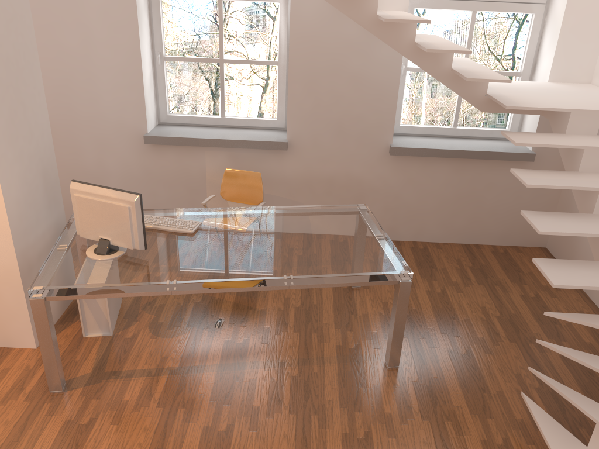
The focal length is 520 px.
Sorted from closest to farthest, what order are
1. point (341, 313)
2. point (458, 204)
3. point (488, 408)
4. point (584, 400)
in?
point (584, 400)
point (488, 408)
point (341, 313)
point (458, 204)

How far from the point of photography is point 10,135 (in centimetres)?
313

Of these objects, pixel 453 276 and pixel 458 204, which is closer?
pixel 453 276

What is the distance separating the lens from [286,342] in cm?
373

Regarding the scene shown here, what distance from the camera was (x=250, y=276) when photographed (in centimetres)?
310

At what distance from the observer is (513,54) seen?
6.48 meters

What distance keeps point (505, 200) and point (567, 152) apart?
4.91 ft

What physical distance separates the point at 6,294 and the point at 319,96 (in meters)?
2.94

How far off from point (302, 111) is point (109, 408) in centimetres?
294

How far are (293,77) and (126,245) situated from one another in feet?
7.39

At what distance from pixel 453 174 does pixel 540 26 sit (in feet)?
4.98

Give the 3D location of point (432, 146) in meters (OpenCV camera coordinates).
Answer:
(1.24, -0.73, 4.85)

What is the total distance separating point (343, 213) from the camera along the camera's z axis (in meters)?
3.99

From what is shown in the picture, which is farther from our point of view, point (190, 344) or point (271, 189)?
point (271, 189)

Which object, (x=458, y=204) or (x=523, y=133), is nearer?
(x=523, y=133)

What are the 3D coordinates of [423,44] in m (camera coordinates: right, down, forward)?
(0.87, -1.27, 3.66)

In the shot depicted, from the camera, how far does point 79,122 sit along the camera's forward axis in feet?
15.9

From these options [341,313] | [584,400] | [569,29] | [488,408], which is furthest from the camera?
[569,29]

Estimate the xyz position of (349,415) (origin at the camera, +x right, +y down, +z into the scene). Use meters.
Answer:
(0.30, 1.15, 3.12)

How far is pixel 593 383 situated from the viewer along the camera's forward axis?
3464mm

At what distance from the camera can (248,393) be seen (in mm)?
3254

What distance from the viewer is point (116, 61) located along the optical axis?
4.60 m

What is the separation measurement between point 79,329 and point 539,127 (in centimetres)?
426
